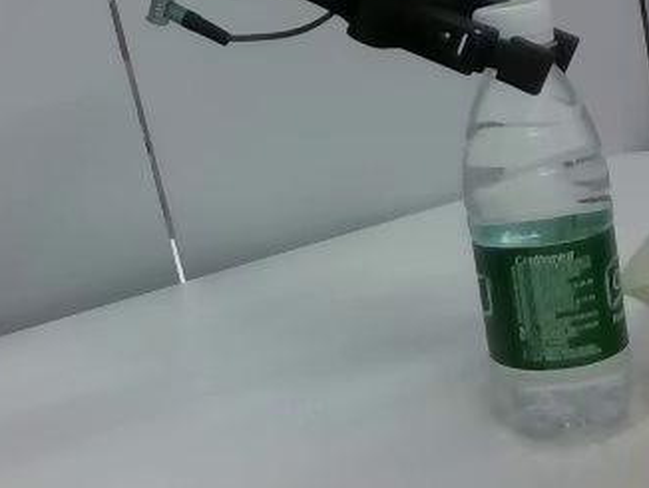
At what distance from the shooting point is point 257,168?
90.2 centimetres

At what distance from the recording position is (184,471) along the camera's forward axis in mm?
569

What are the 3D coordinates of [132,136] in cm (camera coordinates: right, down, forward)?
(-14.0, -7.8, 86.9)

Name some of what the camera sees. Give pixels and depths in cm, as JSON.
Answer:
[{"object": "bottle", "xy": [548, 293], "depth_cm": 49.7}]

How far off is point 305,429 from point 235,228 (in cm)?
34.3

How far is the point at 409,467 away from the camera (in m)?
0.53

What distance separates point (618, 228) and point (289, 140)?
0.829ft

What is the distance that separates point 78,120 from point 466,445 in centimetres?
43.5

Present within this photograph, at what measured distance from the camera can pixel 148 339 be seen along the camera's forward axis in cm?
77.1

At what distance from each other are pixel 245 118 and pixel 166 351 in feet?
0.72

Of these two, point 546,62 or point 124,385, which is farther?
point 124,385

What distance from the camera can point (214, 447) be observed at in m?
0.59

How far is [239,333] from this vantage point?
0.74 m

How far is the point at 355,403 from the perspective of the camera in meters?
0.60

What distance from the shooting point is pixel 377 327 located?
0.70 meters

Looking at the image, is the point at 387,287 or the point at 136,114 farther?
the point at 136,114

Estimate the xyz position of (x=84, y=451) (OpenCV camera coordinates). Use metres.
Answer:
(-0.123, 0.106, 0.619)

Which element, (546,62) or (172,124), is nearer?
(546,62)
